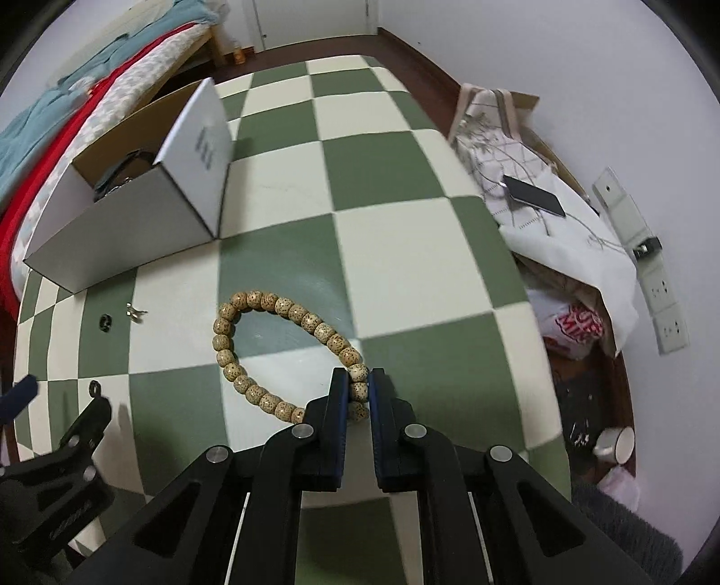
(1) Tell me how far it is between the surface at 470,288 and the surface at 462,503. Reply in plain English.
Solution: The Euclidean distance from the surface at 470,288 to the surface at 462,503 measures 11.7cm.
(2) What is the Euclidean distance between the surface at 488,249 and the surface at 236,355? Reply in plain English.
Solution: Straight-line distance, the surface at 488,249 to the surface at 236,355: 15.5cm.
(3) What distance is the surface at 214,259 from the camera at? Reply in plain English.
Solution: The camera depth at the surface at 214,259 is 15.4cm.
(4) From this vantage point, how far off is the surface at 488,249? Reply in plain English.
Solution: The z-distance from the camera to the surface at 488,249 is 15.2cm.
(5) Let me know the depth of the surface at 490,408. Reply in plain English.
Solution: The surface at 490,408 has a depth from the camera of 12.1cm.
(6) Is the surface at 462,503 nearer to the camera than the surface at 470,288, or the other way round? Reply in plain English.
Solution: The surface at 470,288 and the surface at 462,503 differ in depth, and the closer of them is the surface at 462,503.
